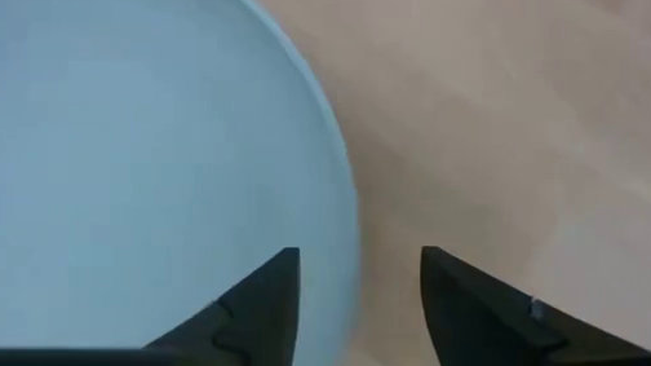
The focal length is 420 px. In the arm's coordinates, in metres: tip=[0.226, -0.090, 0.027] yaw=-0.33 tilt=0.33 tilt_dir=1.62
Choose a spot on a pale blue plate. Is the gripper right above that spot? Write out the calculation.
Pale blue plate: pixel (125, 161)
Spot straight below the gripper: (361, 242)
Error right in the picture ≈ -0.080 m
Error up in the picture ≈ 0.027 m
Picture right, in the arm's axes = (cos(yaw), sin(yaw)) = (cos(-0.33), sin(-0.33)) = (0.946, -0.324)
Picture up, in the arm's axes = (-sin(yaw), cos(yaw)) = (0.324, 0.946)
Move = error right × picture right + error up × picture up = -0.080 × (0.946, -0.324) + 0.027 × (0.324, 0.946) = (-0.067, 0.051) m
Target = tip + move = (0.226, -0.090) + (-0.067, 0.051) = (0.159, -0.039) m
Distance to move = √((-0.067)² + 0.051²) = 0.084 m
Lined up (within 0.02 m)? 0.084 ≥ 0.02, so no
